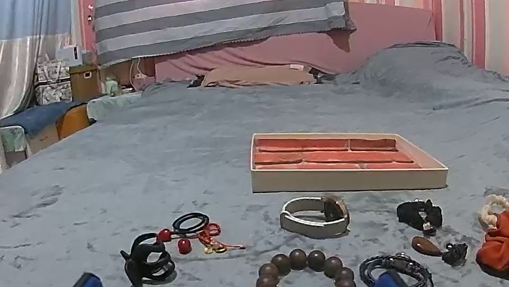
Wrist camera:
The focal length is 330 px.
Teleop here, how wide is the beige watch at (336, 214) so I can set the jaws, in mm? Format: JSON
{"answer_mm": 83}
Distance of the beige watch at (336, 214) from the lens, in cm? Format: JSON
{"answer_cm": 38.6}
